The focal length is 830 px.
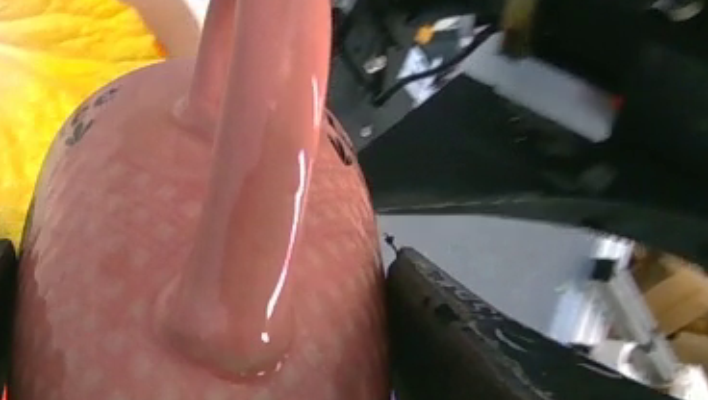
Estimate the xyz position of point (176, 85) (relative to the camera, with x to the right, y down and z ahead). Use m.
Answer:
(-0.029, -0.018, 0.130)

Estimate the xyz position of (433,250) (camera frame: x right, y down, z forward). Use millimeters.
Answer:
(65, 44, 748)

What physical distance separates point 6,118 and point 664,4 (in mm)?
239

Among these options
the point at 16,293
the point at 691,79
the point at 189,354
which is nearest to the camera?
the point at 189,354

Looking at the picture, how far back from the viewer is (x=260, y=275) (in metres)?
0.100

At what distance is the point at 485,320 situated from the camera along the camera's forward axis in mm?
110

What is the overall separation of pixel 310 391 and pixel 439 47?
631 mm

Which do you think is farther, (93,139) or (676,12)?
(676,12)

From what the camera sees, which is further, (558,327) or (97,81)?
(558,327)

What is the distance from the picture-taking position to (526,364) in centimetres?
9.6

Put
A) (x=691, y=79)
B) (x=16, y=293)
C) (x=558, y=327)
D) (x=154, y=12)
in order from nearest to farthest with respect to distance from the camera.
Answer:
1. (x=16, y=293)
2. (x=691, y=79)
3. (x=154, y=12)
4. (x=558, y=327)

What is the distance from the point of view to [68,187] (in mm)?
122

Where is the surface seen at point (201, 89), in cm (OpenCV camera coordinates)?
(-2.3, -1.7, 12.4)

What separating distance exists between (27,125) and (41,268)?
0.230 meters

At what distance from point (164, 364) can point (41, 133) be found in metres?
0.258

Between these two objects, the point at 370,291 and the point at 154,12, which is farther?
the point at 154,12

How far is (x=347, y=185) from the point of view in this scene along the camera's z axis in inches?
5.25

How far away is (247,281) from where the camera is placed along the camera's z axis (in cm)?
10.0

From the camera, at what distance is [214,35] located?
0.397 ft

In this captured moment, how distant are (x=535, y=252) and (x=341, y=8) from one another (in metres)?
0.383

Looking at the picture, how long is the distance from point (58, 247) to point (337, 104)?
520mm

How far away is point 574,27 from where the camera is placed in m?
0.272

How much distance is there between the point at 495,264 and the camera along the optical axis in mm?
834
